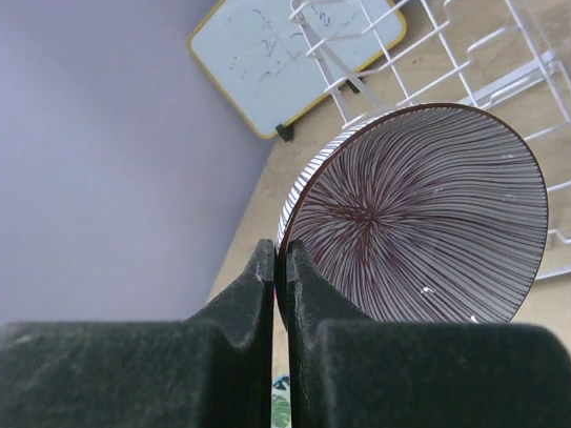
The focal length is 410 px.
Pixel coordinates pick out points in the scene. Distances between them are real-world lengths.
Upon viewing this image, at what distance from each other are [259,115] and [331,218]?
561 millimetres

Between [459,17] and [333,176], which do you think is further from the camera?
[459,17]

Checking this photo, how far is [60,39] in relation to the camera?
0.580 m

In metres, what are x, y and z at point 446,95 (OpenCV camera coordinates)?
(0.187, -0.138, 0.474)

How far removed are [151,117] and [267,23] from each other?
23.4cm

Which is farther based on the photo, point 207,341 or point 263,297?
point 263,297

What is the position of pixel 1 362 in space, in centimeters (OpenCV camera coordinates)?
(-2.3, 1.2, 3.3)

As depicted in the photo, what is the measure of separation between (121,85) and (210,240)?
11.56 inches

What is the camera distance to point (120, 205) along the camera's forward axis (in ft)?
2.135

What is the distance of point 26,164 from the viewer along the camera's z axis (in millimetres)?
576

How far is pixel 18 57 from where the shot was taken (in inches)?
21.87

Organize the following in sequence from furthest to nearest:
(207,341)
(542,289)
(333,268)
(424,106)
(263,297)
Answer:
(542,289) → (333,268) → (424,106) → (263,297) → (207,341)

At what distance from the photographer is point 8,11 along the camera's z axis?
1.784 feet

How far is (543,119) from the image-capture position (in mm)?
370

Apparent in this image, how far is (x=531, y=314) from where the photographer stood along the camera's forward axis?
1.040ft

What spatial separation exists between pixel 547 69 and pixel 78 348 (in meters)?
0.455

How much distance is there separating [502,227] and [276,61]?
53.5 centimetres

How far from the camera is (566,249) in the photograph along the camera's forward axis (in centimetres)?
31.5

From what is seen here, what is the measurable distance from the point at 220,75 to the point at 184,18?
10.9cm

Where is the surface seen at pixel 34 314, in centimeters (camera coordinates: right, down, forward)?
(-36.9, 14.8, 60.1)

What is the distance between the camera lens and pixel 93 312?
2.120 feet

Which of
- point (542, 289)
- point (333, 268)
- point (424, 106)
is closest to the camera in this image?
point (424, 106)

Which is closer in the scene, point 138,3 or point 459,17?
point 459,17
